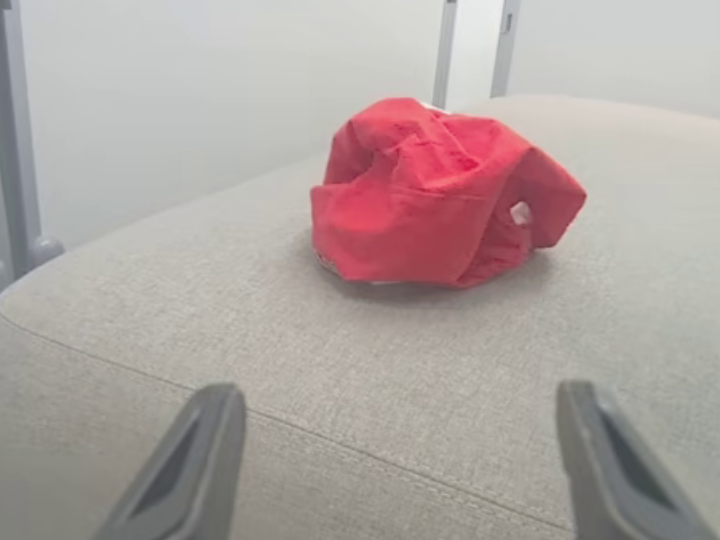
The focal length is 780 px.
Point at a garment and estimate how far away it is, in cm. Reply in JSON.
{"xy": [444, 197], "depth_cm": 42.0}
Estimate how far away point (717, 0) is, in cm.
117.7
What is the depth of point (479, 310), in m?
0.452
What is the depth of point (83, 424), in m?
0.427
